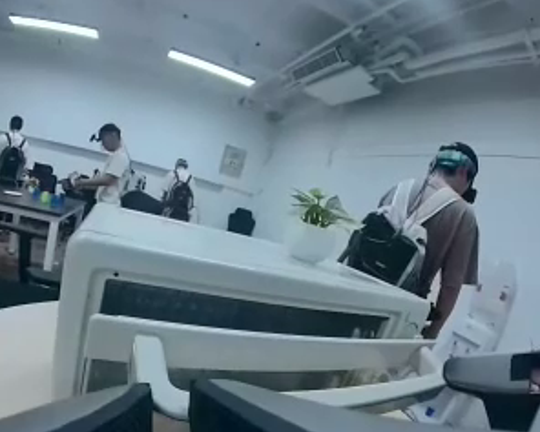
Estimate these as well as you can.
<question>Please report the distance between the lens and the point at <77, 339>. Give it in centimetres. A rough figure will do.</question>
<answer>Around 14 cm.</answer>
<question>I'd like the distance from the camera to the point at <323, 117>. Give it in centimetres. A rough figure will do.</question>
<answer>434 cm or so.</answer>
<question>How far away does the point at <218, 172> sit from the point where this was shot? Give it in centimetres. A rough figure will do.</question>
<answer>Its depth is about 487 cm.</answer>
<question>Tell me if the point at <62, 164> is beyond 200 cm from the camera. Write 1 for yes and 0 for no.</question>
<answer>1</answer>
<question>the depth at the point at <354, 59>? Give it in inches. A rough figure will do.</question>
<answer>Its depth is about 117 in.</answer>
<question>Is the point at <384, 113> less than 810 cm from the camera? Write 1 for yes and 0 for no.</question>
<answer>1</answer>
